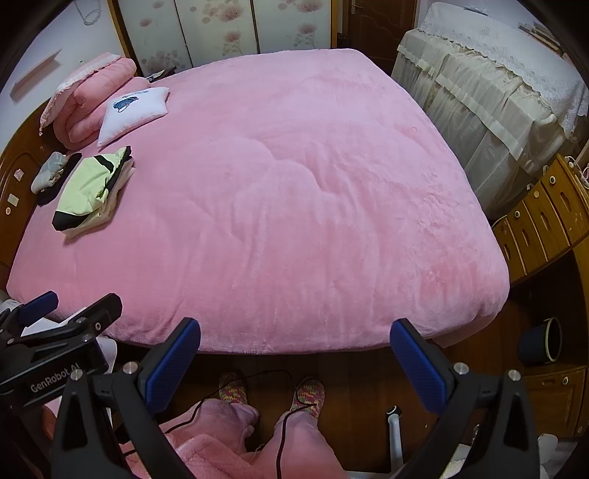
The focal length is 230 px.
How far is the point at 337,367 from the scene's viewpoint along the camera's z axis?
812 mm

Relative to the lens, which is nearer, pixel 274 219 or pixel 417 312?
pixel 417 312

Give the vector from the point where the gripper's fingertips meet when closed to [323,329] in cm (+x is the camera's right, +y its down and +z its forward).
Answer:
(4.8, 9.9, 25.9)

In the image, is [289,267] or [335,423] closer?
[289,267]

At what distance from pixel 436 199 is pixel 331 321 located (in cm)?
38.3

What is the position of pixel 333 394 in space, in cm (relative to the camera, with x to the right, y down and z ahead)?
(14.8, 55.4, 76.1)

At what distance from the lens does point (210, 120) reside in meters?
0.682

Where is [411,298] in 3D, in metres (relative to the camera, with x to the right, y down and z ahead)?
(0.219, 0.084, 0.385)

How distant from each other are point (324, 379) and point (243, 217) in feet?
2.278

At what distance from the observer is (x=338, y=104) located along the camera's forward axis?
0.665m

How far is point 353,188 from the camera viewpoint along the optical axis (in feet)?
1.607

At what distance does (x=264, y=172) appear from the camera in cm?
52.7

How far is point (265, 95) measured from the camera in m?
0.736

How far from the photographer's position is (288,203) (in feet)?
1.573

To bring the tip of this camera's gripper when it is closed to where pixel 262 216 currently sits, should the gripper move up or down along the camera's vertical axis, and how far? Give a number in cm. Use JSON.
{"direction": "up", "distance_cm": 11.4}

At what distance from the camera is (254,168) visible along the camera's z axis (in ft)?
1.759

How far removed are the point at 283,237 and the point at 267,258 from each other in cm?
5.3

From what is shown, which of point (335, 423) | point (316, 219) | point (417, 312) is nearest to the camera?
point (417, 312)

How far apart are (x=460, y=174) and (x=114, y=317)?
0.764 meters

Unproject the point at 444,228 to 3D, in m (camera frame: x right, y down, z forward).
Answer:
(0.333, -0.057, 0.428)

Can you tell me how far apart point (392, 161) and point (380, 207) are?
0.538ft

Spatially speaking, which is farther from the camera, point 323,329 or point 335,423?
point 335,423

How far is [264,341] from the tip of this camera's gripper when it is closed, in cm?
30.0

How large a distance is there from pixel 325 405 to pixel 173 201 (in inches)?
34.50

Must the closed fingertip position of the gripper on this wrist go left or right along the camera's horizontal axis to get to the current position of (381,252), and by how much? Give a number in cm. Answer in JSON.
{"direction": "right", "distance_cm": 16.7}

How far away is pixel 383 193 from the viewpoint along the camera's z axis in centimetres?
48.0

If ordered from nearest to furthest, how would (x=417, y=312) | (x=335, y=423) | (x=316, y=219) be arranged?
1. (x=417, y=312)
2. (x=316, y=219)
3. (x=335, y=423)
